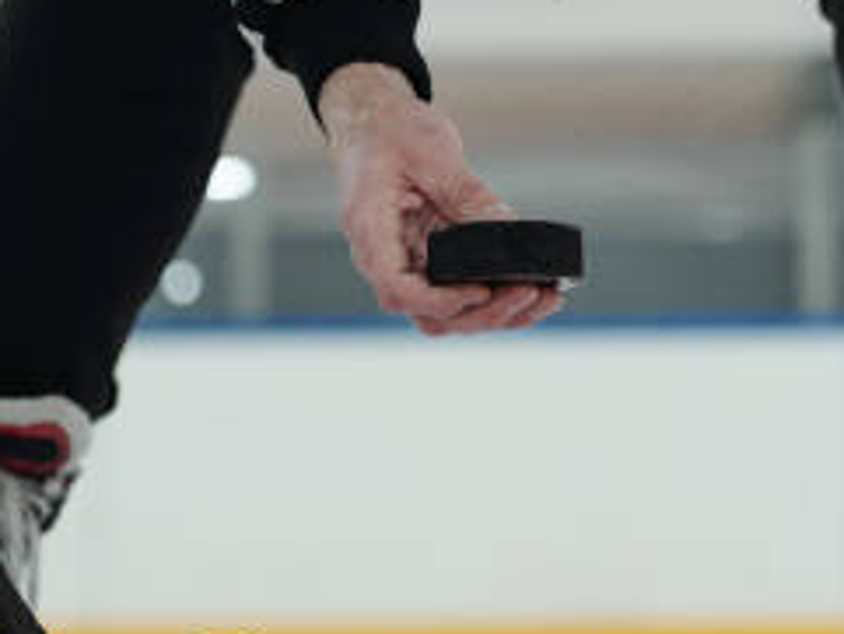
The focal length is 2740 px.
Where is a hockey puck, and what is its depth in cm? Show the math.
Location: (506, 253)
Endpoints: (432, 253), (579, 253)
Size in the image = 579 − 432 = 147 px
Physical size ≈ 7.4 cm
Depth = focal length × physical size / size in the image = 2740 × 7.4 / 147 = 137.9 cm
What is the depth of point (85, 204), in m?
1.722
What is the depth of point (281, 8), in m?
1.512
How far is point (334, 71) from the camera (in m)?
1.491
